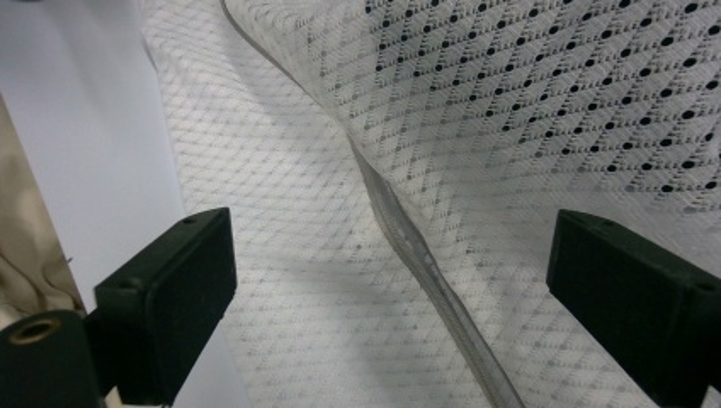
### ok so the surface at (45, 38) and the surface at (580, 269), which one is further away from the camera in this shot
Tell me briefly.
It would be the surface at (45, 38).

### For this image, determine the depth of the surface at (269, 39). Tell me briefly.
It's 7.2 inches away.

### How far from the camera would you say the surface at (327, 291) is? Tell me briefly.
The camera is 6.3 inches from the surface at (327, 291).

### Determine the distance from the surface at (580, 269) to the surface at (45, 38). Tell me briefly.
About 10.6 inches.

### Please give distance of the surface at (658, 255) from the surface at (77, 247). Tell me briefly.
Approximately 8.4 inches.

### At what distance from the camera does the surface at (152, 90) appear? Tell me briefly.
Estimated at 7.3 inches.

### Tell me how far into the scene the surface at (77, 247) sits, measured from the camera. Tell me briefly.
Its depth is about 6.7 inches.

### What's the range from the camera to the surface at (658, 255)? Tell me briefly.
About 2.8 inches from the camera.

